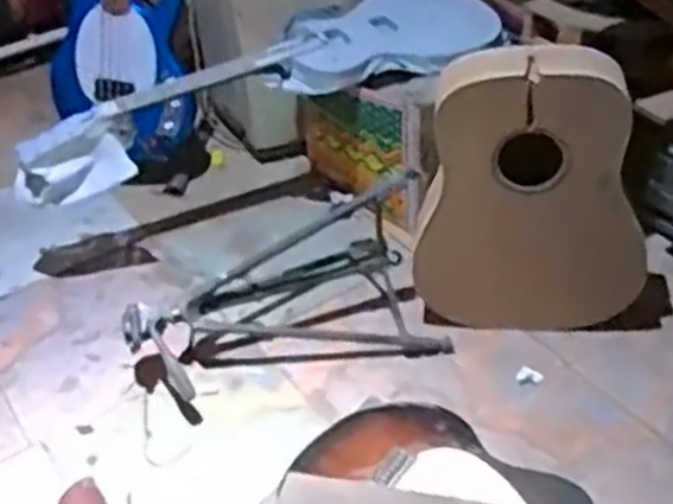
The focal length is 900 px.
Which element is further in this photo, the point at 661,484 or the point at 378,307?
the point at 378,307

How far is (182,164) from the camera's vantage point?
1952mm

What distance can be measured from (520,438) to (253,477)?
434 mm

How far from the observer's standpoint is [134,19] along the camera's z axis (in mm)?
1876

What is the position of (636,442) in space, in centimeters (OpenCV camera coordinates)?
(47.7, 30.3, 142.6)

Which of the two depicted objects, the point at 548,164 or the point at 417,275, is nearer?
the point at 548,164

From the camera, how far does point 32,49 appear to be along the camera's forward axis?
240.5cm

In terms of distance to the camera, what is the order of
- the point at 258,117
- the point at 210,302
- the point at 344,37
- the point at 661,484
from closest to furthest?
the point at 661,484 → the point at 210,302 → the point at 344,37 → the point at 258,117

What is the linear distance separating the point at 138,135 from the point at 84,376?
543mm

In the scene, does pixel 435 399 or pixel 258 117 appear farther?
pixel 258 117

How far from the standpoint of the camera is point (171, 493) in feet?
4.542

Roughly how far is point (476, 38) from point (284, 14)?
0.467 metres

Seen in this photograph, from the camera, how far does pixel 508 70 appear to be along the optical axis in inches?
50.73

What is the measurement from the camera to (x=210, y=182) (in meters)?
1.998

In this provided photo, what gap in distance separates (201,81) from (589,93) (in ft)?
2.570

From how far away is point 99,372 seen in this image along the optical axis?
157.2 cm

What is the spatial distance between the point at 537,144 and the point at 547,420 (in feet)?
1.489

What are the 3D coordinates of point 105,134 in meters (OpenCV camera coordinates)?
(-0.414, -0.210, 1.618)

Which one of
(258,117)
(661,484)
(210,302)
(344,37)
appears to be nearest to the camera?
(661,484)

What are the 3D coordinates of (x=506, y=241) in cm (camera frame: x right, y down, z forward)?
(28.2, -1.8, 149.7)

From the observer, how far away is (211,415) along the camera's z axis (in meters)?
1.498

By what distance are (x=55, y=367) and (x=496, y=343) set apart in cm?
78.0

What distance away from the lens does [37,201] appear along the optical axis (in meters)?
1.631
